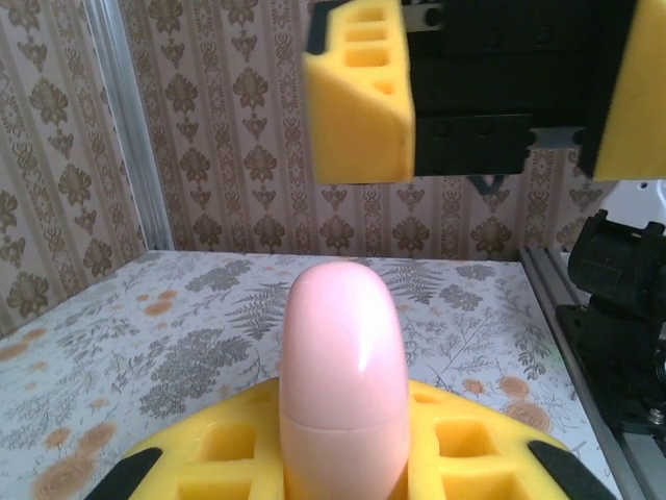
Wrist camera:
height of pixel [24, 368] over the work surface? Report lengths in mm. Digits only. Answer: 0
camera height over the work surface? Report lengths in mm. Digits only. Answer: 287
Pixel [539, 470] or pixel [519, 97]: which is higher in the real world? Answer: pixel [519, 97]
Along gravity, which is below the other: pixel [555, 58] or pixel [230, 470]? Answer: pixel [230, 470]
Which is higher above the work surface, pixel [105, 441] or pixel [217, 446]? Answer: pixel [217, 446]
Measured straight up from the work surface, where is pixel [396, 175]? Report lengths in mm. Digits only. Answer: 267
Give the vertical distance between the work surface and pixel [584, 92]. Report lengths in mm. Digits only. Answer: 279
